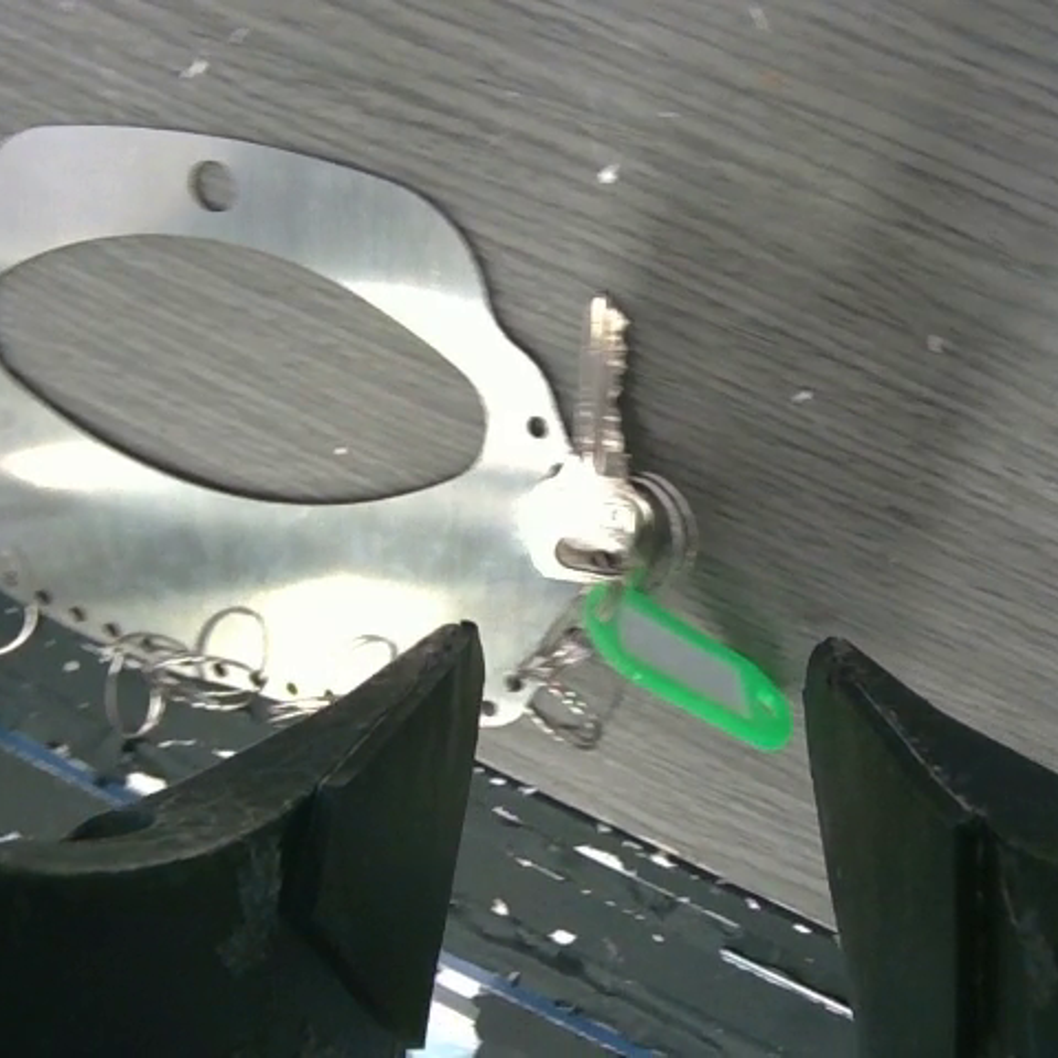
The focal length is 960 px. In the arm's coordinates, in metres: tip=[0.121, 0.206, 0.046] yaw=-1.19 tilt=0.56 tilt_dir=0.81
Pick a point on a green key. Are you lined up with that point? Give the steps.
Green key: at (684, 673)
Where the gripper would land: (690, 570)
Offset right in the image ~ -0.001 m
Offset up in the image ~ -0.022 m
Image right, in the arm's axes = (cos(yaw), sin(yaw)) = (cos(-1.19), sin(-1.19)) = (0.372, -0.928)
Image up, in the arm's axes = (-sin(yaw), cos(yaw)) = (0.928, 0.372)
Move = offset right * image right + offset up * image up = -0.001 * (0.372, -0.928) + (-0.022) * (0.928, 0.372) = (-0.021, -0.007) m
Target = tip + move = (0.121, 0.206) + (-0.021, -0.007) = (0.100, 0.199) m
Distance to move = sqrt((-0.021)**2 + (-0.007)**2) = 0.022 m
Lined up (within 0.02 m)? 0.022 >= 0.02, so no
